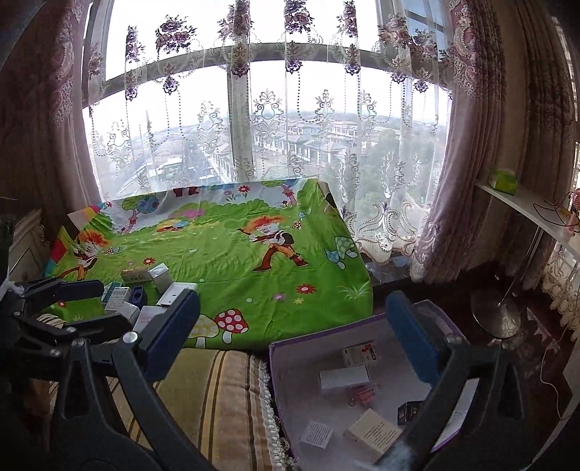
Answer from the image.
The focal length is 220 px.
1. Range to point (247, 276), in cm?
Around 44.1 cm.
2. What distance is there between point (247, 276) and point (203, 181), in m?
Estimated: 0.539 m.
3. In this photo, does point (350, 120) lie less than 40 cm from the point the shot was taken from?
No
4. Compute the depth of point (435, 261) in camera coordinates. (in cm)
97.7 cm from the camera.
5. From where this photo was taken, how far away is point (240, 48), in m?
I'd say 0.573 m.
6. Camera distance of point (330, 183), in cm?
Close to 89.4 cm.
